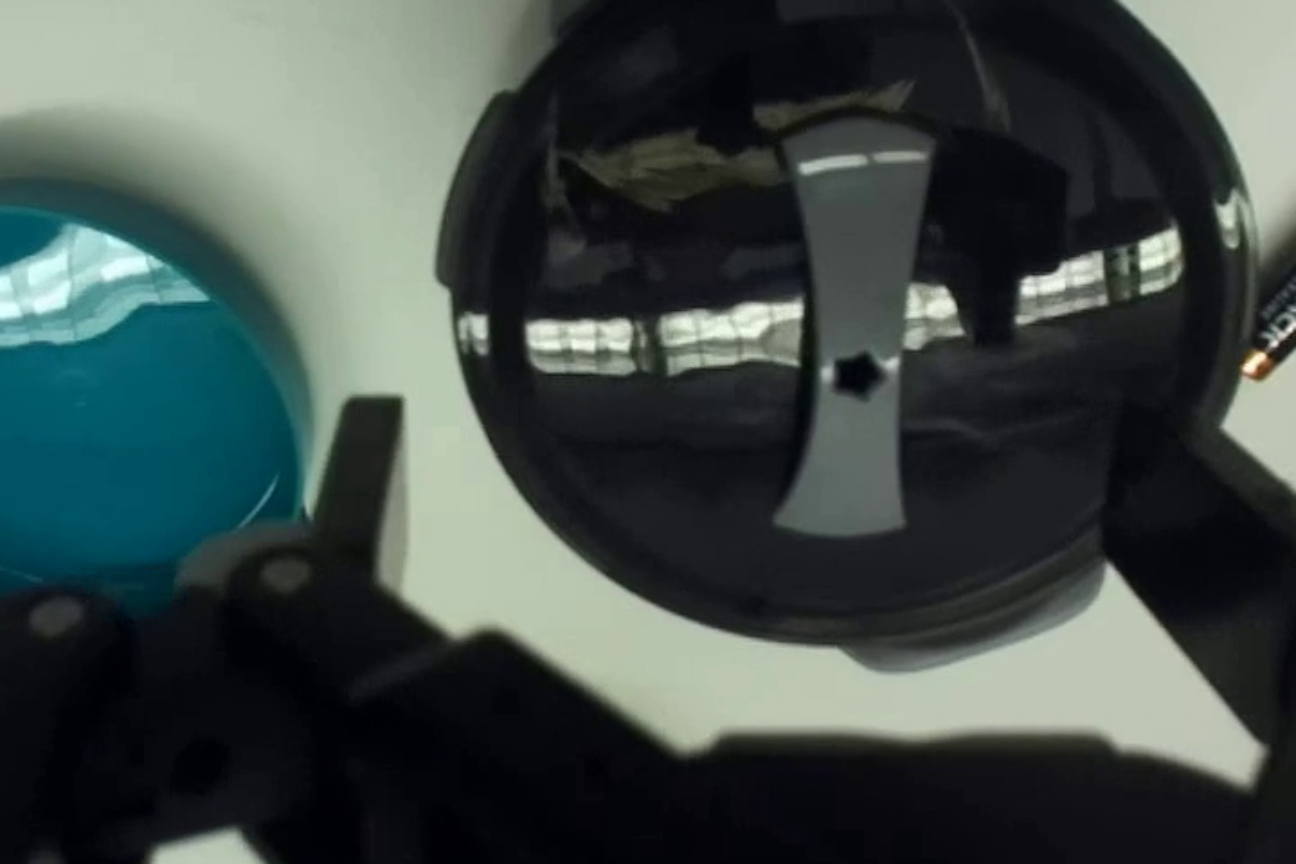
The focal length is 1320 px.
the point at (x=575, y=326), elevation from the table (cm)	9.2
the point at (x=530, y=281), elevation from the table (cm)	9.1
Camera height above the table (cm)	25.9
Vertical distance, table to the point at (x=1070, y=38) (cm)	7.9
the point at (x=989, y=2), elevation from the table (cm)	8.0
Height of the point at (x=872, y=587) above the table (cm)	9.2
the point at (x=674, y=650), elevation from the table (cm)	0.0
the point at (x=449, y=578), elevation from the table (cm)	0.0
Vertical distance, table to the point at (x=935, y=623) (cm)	9.2
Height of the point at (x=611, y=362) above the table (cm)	9.3
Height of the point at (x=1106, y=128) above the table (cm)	8.1
